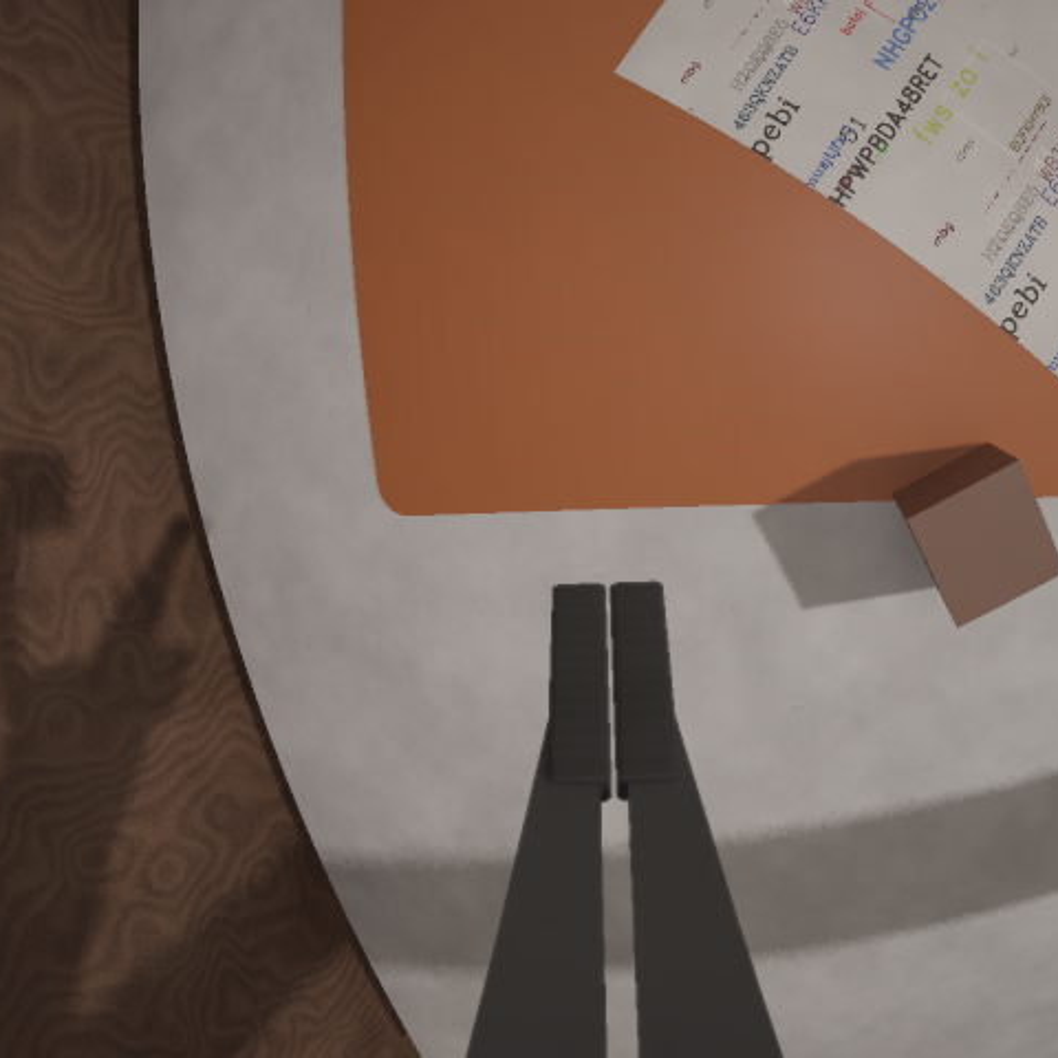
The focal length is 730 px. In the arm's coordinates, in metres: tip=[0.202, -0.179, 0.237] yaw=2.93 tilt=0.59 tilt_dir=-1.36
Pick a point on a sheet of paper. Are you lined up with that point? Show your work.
Sheet of paper: pixel (1039, 170)
Going straight down, the gripper lands at: (734, 431)
Gap right in the picture ≈ 0.129 m
Gap up in the picture ≈ 0.113 m
Picture right, in the arm's axes = (cos(yaw), sin(yaw)) = (cos(2.93), sin(2.93)) = (-0.978, 0.210)
Picture up, in the arm's axes = (-sin(yaw), cos(yaw)) = (-0.210, -0.978)
Move = gap right × picture right + gap up × picture up = 0.129 × (-0.978, 0.210) + 0.113 × (-0.210, -0.978) = (-0.150, -0.083) m
Target = tip + move = (0.202, -0.179) + (-0.150, -0.083) = (0.052, -0.262) m
Length of the move = √((-0.150)² + (-0.083)²) = 0.171 m
Lined up (within 0.02 m)? 0.171 ≥ 0.02, so no
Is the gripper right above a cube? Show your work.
Cube: pixel (979, 532)
Going straight down, the gripper lands at: (734, 431)
Gap right in the picture ≈ 0.093 m
Gap up in the picture ≈ -0.027 m
Picture right, in the arm's axes = (cos(yaw), sin(yaw)) = (cos(2.93), sin(2.93)) = (-0.978, 0.210)
Picture up, in the arm's axes = (-sin(yaw), cos(yaw)) = (-0.210, -0.978)
Move = gap right × picture right + gap up × picture up = 0.093 × (-0.978, 0.210) + (-0.027) × (-0.210, -0.978) = (-0.085, 0.046) m
Target = tip + move = (0.202, -0.179) + (-0.085, 0.046) = (0.117, -0.133) m
Length of the move = √((-0.085)² + 0.046²) = 0.097 m
Lined up (within 0.02 m)? 0.097 ≥ 0.02, so no
